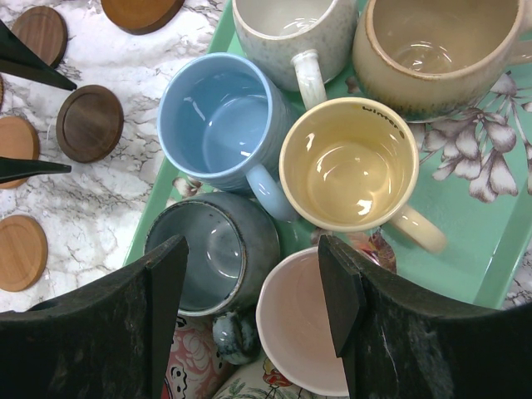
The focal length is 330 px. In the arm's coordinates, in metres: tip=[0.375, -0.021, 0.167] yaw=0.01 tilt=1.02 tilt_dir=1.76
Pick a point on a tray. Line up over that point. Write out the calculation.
Tray: at (480, 208)
Where the gripper would land: (303, 239)
Gap right in the picture ≈ 0.143 m
Gap up in the picture ≈ 0.024 m
Picture right, in the arm's axes = (cos(yaw), sin(yaw)) = (cos(0.01), sin(0.01)) = (1.000, 0.010)
Picture up, in the arm's axes = (-sin(yaw), cos(yaw)) = (-0.010, 1.000)
Move = gap right × picture right + gap up × picture up = 0.143 × (1.000, 0.010) + 0.024 × (-0.010, 1.000) = (0.143, 0.025) m
Target = tip + move = (0.375, -0.021) + (0.143, 0.025) = (0.518, 0.004) m
Length of the move = √(0.143² + 0.025²) = 0.145 m
Lined up to begin with (within 0.02 m)? 0.145 ≥ 0.02, so no
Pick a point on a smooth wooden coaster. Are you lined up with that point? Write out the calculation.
Smooth wooden coaster: at (22, 238)
Where the gripper would land: (303, 239)
Gap right in the picture ≈ -0.333 m
Gap up in the picture ≈ 0.002 m
Picture right, in the arm's axes = (cos(yaw), sin(yaw)) = (cos(0.01), sin(0.01)) = (1.000, 0.010)
Picture up, in the arm's axes = (-sin(yaw), cos(yaw)) = (-0.010, 1.000)
Move = gap right × picture right + gap up × picture up = -0.333 × (1.000, 0.010) + 0.002 × (-0.010, 1.000) = (-0.333, -0.001) m
Target = tip + move = (0.375, -0.021) + (-0.333, -0.001) = (0.042, -0.022) m
Length of the move = √((-0.333)² + (-0.001)²) = 0.333 m
Lined up (within 0.02 m)? 0.333 ≥ 0.02, so no
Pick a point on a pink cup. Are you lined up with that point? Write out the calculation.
Pink cup: at (293, 319)
Where the gripper would land: (303, 239)
Gap right in the picture ≈ 0.002 m
Gap up in the picture ≈ -0.054 m
Picture right, in the arm's axes = (cos(yaw), sin(yaw)) = (cos(0.01), sin(0.01)) = (1.000, 0.010)
Picture up, in the arm's axes = (-sin(yaw), cos(yaw)) = (-0.010, 1.000)
Move = gap right × picture right + gap up × picture up = 0.002 × (1.000, 0.010) + (-0.054) × (-0.010, 1.000) = (0.003, -0.054) m
Target = tip + move = (0.375, -0.021) + (0.003, -0.054) = (0.378, -0.075) m
Length of the move = √(0.003² + (-0.054)²) = 0.054 m
Lined up (within 0.02 m)? 0.054 ≥ 0.02, so no
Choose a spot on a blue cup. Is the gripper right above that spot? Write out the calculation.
Blue cup: at (224, 120)
Where the gripper would land: (303, 239)
Gap right in the picture ≈ -0.071 m
Gap up in the picture ≈ 0.113 m
Picture right, in the arm's axes = (cos(yaw), sin(yaw)) = (cos(0.01), sin(0.01)) = (1.000, 0.010)
Picture up, in the arm's axes = (-sin(yaw), cos(yaw)) = (-0.010, 1.000)
Move = gap right × picture right + gap up × picture up = -0.071 × (1.000, 0.010) + 0.113 × (-0.010, 1.000) = (-0.072, 0.112) m
Target = tip + move = (0.375, -0.021) + (-0.072, 0.112) = (0.303, 0.091) m
Length of the move = √((-0.072)² + 0.112²) = 0.133 m
Lined up (within 0.02 m)? 0.133 ≥ 0.02, so no
